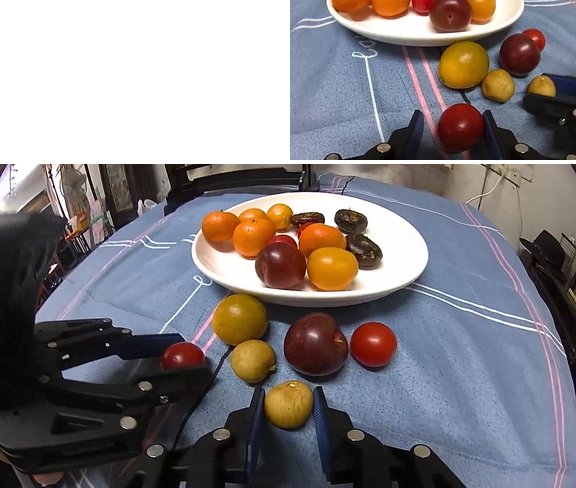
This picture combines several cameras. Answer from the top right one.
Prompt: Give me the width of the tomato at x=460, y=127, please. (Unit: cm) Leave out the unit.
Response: 3.0

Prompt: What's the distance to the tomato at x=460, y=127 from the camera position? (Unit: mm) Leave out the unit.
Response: 100

